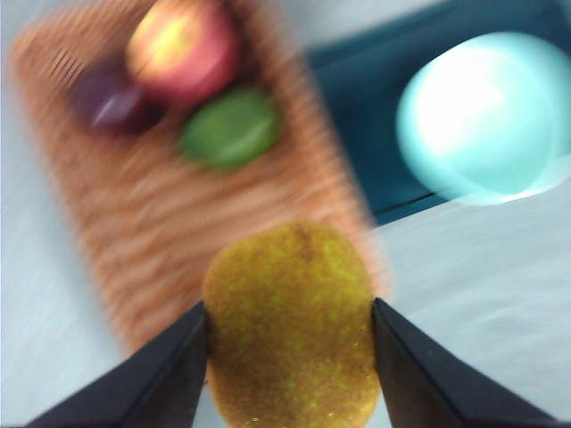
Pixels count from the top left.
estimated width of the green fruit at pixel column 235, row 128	5.3 cm
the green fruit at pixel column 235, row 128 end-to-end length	8.1 cm
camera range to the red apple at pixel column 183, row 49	28.6 cm
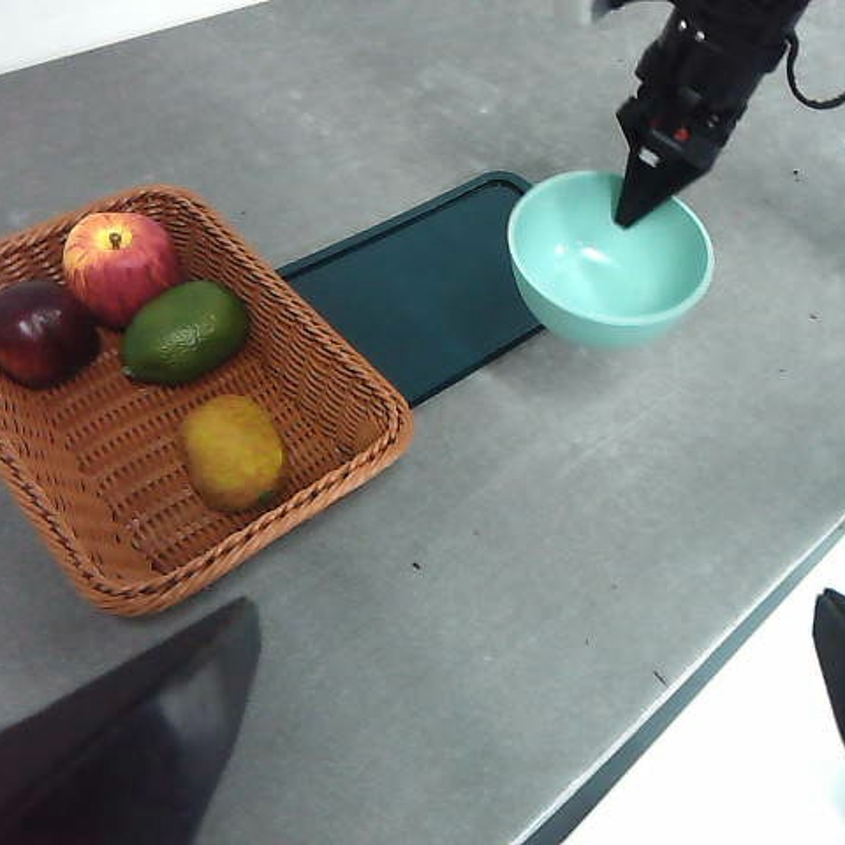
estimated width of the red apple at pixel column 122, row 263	6.8 cm
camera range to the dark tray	62.5 cm
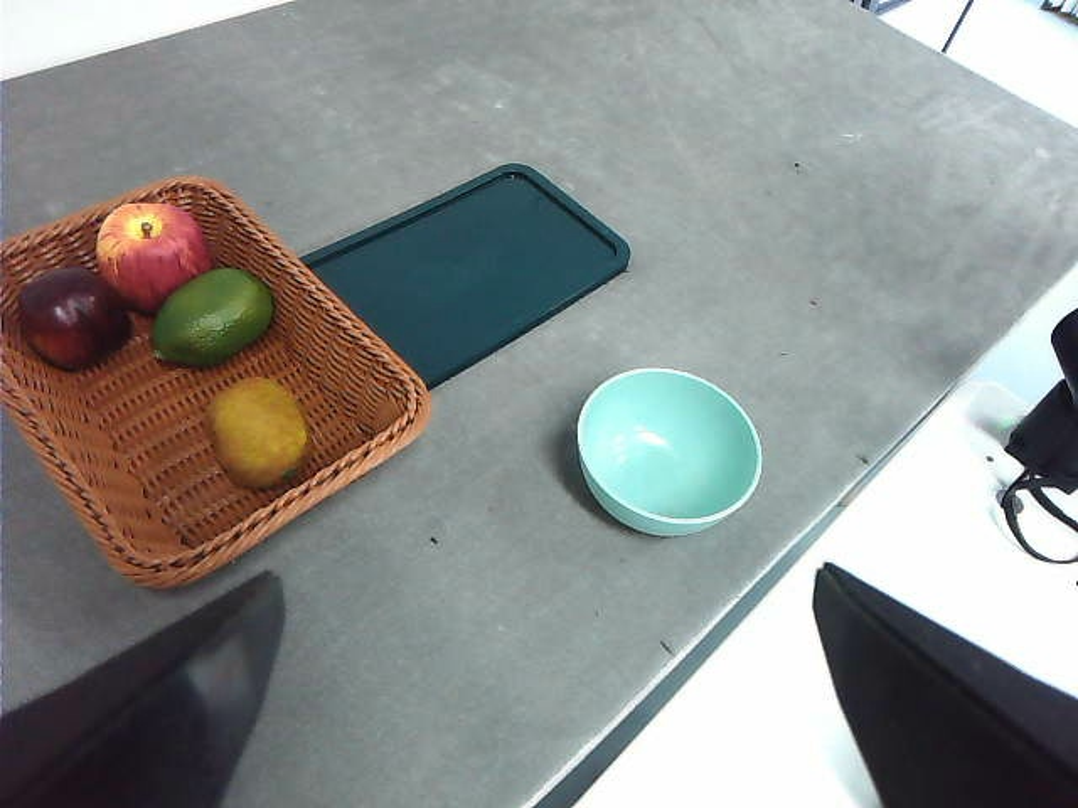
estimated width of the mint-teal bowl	11.9 cm
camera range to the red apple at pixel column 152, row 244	50.6 cm
